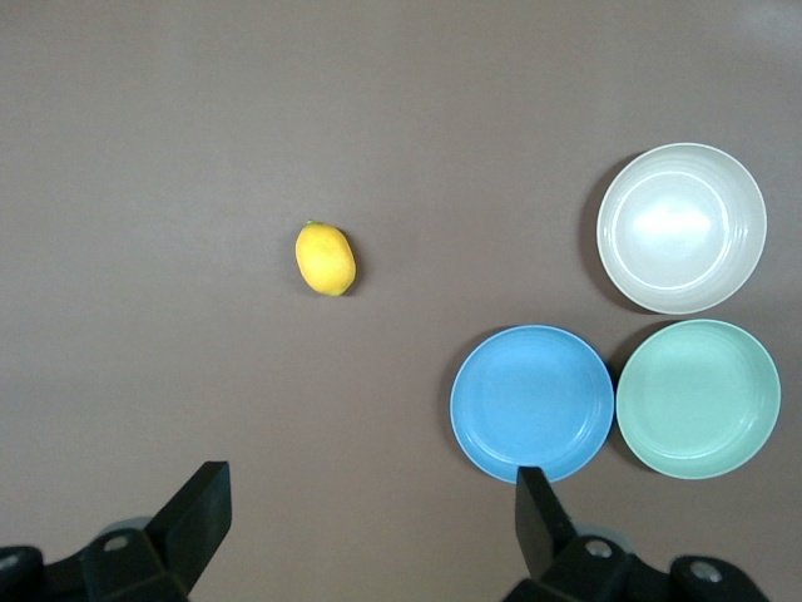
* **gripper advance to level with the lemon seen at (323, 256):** 0.378 meters
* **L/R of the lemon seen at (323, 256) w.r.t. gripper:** Left
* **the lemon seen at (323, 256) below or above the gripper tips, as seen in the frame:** Above
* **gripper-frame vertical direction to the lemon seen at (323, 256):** Up
